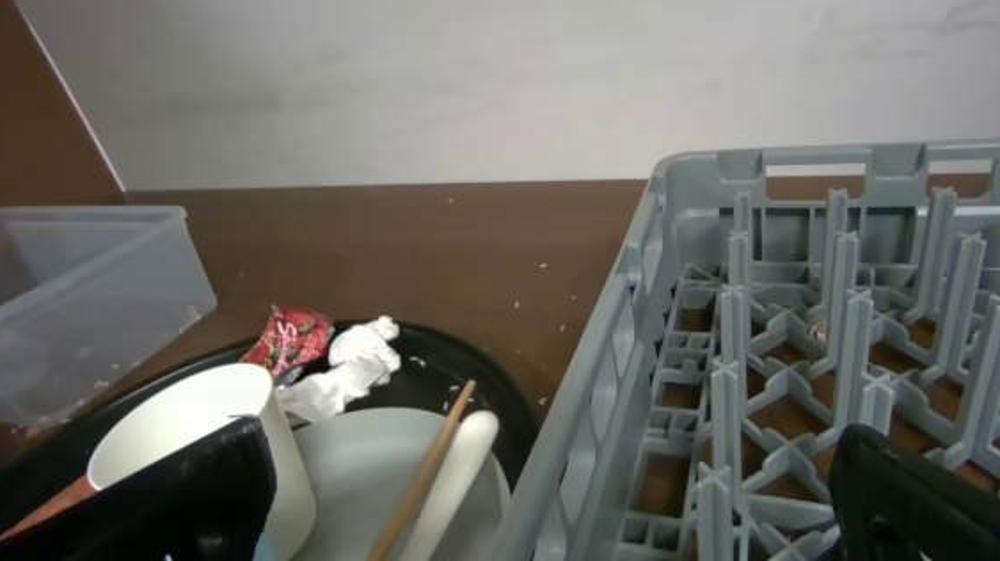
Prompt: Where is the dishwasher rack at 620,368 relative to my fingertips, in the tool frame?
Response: 3.5 cm right / 9.4 cm down / 14.8 cm forward

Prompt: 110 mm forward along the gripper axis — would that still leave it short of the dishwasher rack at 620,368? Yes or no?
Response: yes

